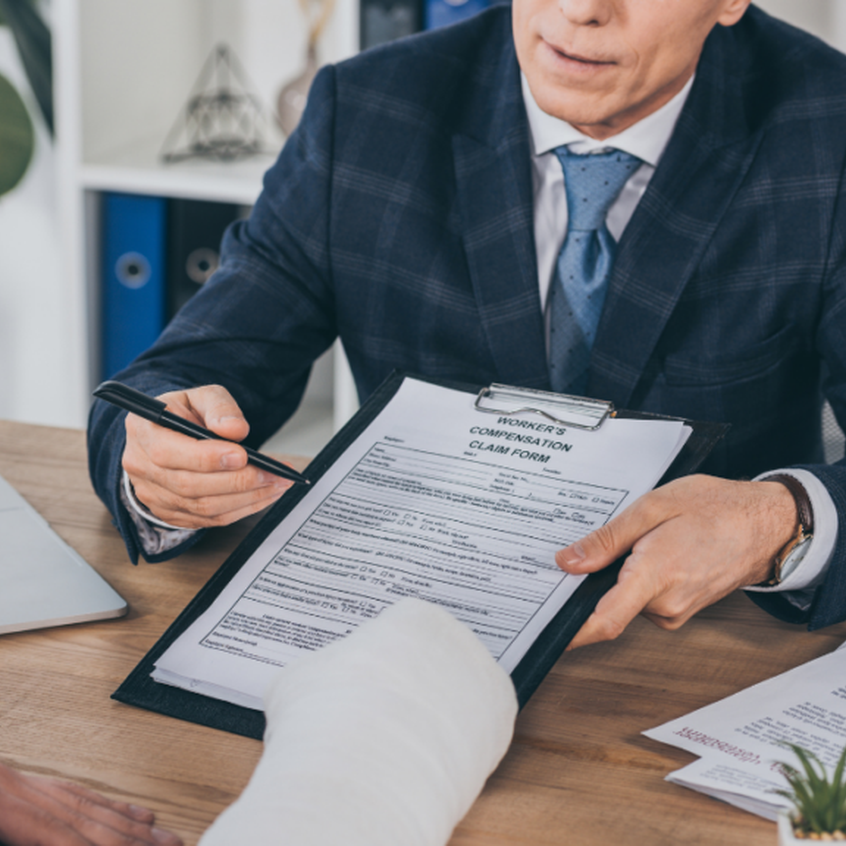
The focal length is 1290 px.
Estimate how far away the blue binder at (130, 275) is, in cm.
231.2
